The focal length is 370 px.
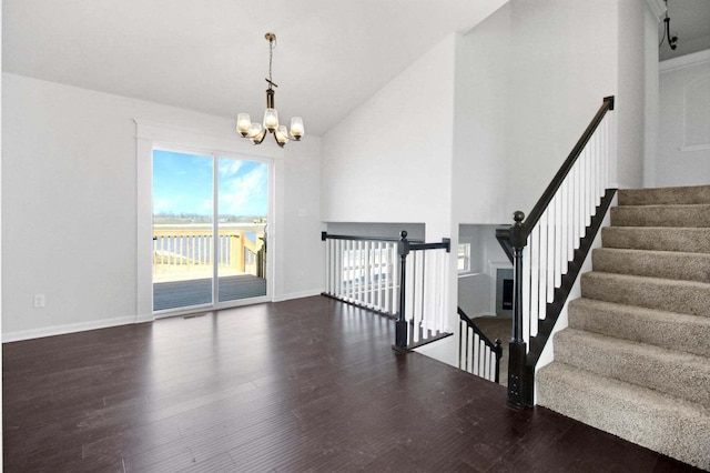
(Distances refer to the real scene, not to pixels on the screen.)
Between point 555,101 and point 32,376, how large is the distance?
229 inches

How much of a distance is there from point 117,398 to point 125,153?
2.76 meters

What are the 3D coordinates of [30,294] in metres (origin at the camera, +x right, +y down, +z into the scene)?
(-3.24, 0.58, 3.71)

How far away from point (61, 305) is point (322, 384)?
3.04 meters

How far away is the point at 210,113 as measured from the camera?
4.71 metres

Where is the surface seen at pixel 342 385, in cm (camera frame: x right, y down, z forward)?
(-9, 111, 276)

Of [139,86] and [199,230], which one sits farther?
[199,230]

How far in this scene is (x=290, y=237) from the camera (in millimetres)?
5500

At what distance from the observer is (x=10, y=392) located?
103 inches

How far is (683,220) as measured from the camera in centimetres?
310

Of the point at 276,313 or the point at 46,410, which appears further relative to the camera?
the point at 276,313

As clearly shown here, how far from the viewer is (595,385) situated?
2270 mm

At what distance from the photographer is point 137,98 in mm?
4195

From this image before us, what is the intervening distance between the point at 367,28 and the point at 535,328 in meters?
3.17

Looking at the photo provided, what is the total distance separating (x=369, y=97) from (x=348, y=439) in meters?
4.11

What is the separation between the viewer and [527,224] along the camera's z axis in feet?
8.16

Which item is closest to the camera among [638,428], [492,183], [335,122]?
[638,428]

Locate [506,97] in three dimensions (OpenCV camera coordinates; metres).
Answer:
(1.92, -1.76, 4.71)

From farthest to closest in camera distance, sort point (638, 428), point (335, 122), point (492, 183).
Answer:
point (335, 122)
point (492, 183)
point (638, 428)

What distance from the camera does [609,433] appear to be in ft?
7.07

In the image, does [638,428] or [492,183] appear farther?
[492,183]

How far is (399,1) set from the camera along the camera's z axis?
346 cm

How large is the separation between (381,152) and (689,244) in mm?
3182
